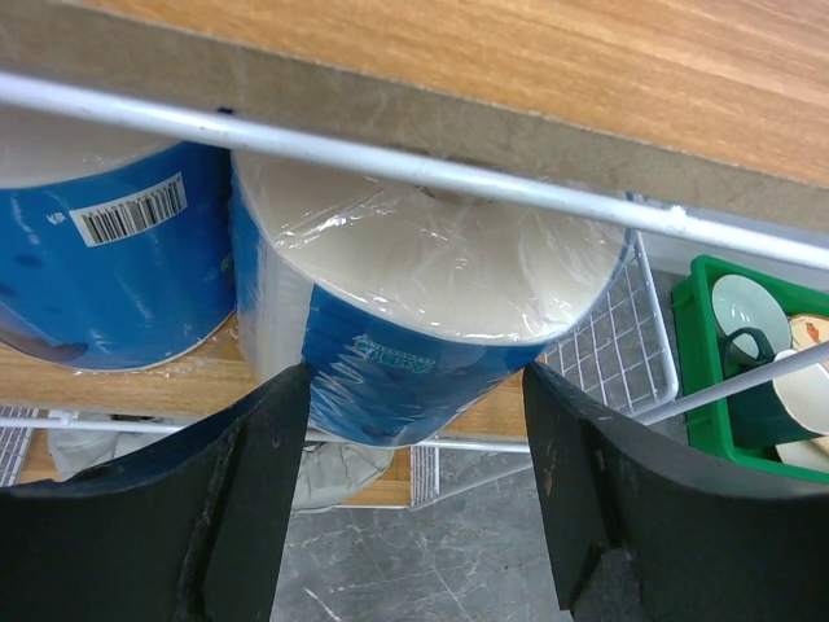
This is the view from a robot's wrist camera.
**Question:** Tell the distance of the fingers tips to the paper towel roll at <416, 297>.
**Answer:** approximately 5.4 cm

